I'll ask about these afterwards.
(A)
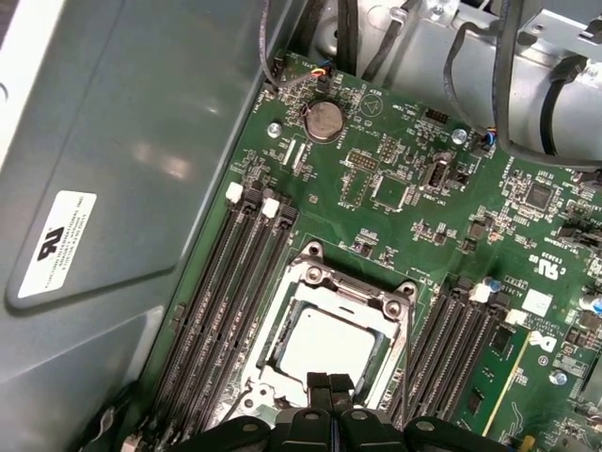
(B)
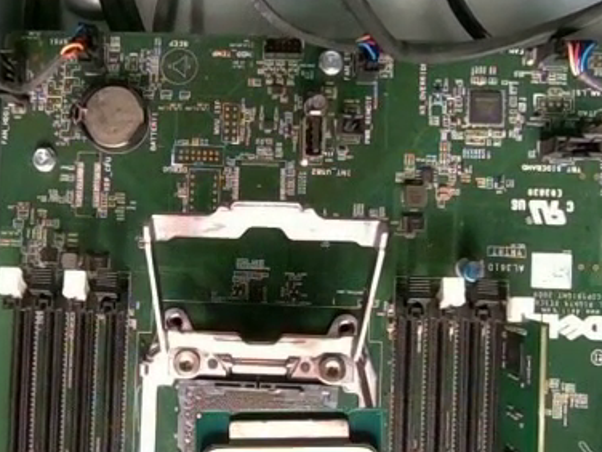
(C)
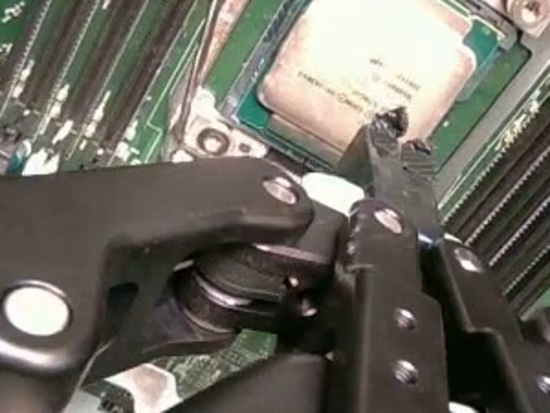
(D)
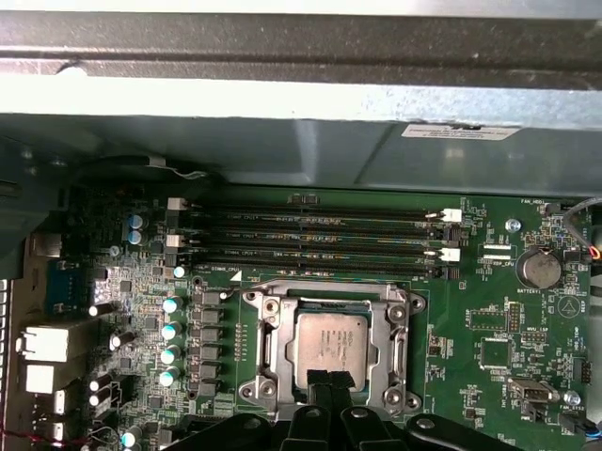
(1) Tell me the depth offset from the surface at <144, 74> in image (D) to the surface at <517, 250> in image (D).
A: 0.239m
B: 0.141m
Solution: B
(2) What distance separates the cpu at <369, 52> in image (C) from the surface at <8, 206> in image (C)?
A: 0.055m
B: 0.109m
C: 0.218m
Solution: B
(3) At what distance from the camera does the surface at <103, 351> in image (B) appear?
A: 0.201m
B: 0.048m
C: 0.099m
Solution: A
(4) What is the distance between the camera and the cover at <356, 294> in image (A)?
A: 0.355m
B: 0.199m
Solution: B
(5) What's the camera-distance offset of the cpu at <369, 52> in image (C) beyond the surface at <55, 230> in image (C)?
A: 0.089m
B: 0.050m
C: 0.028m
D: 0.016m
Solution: A
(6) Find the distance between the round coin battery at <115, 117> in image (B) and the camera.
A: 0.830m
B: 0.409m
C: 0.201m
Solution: C
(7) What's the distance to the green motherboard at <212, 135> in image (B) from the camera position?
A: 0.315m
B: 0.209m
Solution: B
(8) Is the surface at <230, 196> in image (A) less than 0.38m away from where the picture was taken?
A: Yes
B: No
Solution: A
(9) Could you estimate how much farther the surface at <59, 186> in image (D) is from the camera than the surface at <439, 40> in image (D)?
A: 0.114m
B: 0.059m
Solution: A
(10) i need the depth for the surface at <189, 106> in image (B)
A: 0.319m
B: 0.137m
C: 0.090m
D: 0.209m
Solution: D
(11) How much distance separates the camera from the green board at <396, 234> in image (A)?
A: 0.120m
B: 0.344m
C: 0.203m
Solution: C
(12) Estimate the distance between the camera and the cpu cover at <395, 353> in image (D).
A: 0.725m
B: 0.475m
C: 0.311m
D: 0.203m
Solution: D
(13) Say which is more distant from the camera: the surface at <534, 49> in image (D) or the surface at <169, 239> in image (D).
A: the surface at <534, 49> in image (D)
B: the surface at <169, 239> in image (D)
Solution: B
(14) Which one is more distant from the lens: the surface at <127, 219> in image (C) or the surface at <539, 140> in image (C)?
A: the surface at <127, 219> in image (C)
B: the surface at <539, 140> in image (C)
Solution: B
